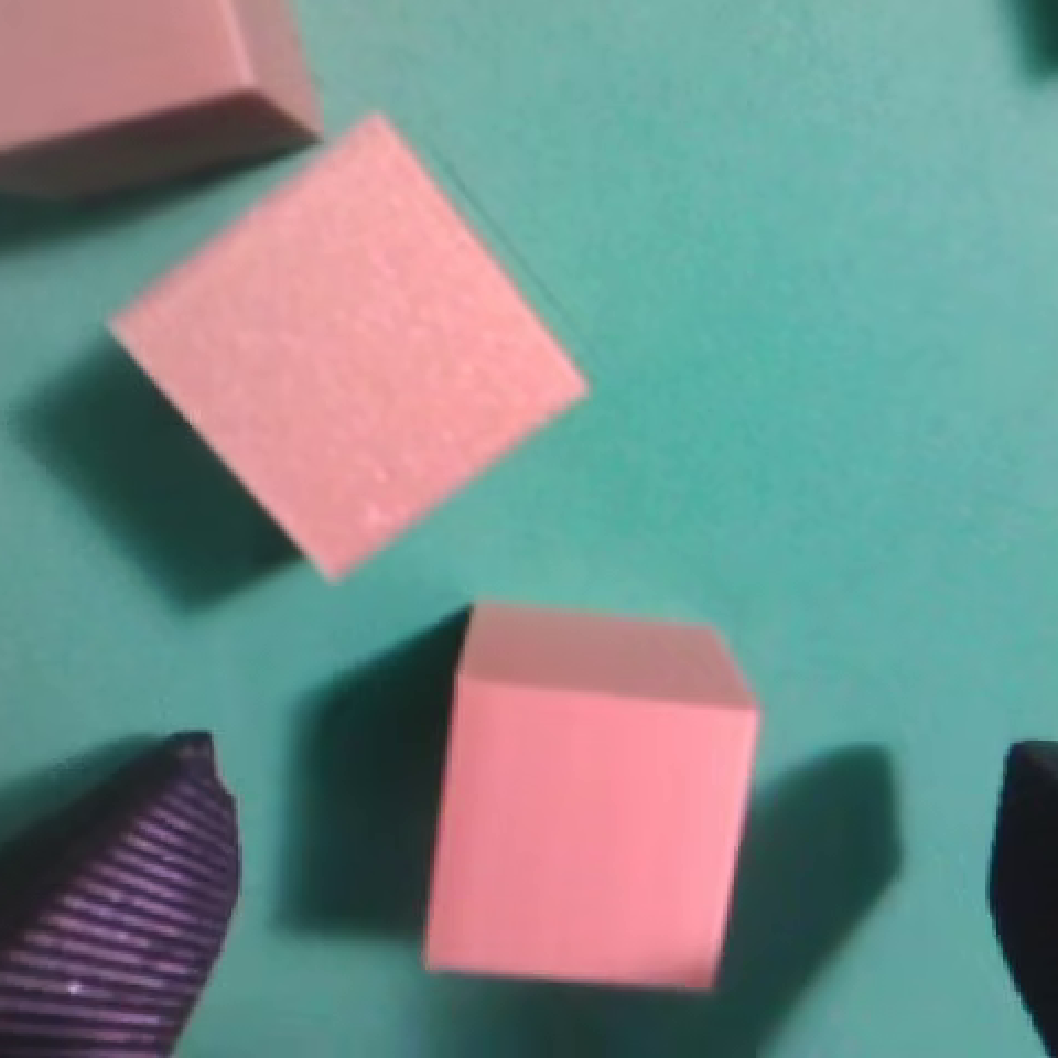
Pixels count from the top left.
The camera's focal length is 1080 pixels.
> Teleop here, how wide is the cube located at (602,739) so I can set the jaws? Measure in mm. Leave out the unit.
29
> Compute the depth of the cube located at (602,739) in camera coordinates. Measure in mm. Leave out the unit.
104
